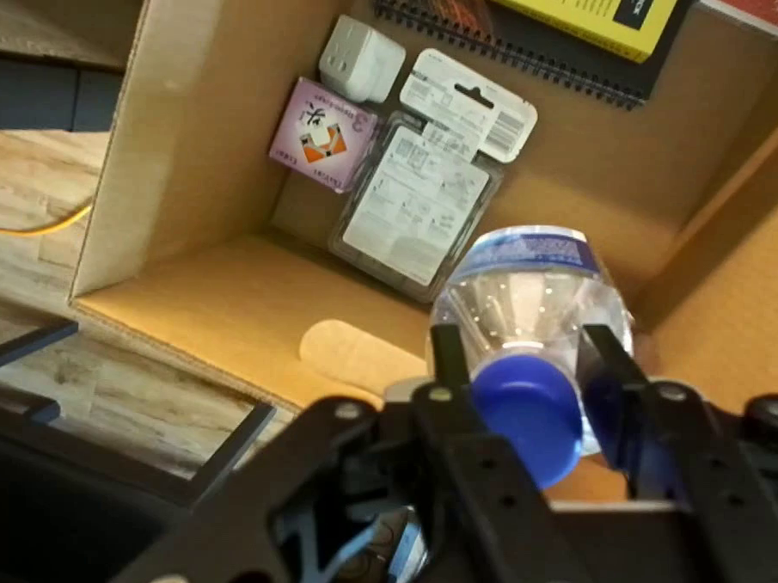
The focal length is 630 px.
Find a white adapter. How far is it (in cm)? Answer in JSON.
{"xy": [363, 57], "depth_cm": 43.8}
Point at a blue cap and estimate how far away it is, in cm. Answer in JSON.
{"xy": [523, 394], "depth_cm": 15.7}
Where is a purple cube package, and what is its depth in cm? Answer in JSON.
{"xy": [325, 130], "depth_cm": 44.8}
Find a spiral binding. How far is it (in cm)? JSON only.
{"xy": [451, 35], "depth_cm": 47.2}
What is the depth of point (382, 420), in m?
0.126
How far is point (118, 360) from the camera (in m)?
1.545
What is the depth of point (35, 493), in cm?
110.4
